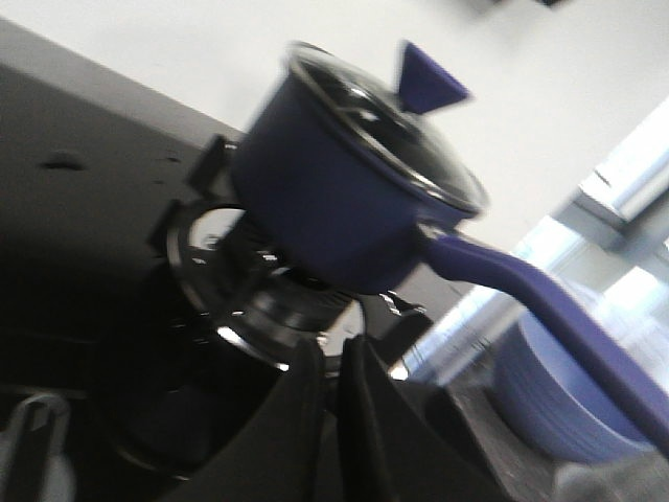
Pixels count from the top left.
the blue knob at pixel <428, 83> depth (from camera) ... 32.2 centimeters
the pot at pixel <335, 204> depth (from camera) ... 28.8 centimeters
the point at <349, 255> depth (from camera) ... 29.9 centimeters
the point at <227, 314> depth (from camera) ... 32.1 centimeters
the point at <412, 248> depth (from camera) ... 30.3 centimeters
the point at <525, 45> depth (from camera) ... 66.3 centimeters
